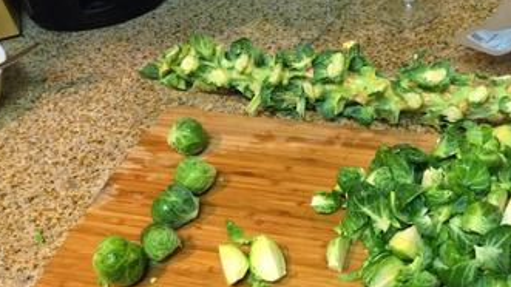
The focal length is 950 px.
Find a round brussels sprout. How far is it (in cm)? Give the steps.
Location: (119, 261)
Opposite edges: (93, 255), (144, 269)
Apparent size = √((144 − 93)² + (269 − 255)²) = 53 px
True size ≈ 4.0 cm
Depth = focal length × true size / apparent size = 950 × 4.0 / 53 = 71.7 cm
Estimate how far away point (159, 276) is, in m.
0.73
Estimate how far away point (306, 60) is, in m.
0.87
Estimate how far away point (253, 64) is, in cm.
89.4
